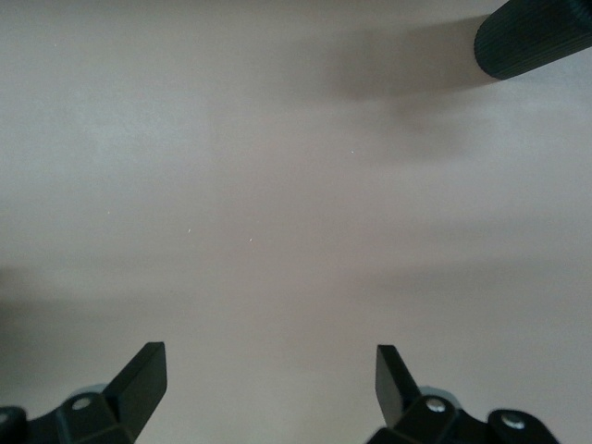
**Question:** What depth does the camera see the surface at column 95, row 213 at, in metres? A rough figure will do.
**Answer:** 0.56 m

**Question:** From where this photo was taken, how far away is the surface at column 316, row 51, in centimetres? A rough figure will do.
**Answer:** 52 cm

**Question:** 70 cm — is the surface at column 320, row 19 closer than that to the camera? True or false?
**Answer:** True

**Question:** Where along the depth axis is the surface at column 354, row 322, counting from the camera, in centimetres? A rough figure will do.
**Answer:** 59 cm

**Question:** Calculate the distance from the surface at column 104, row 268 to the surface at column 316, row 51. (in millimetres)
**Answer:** 474 mm

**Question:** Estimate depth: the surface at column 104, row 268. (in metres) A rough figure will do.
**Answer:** 0.58 m

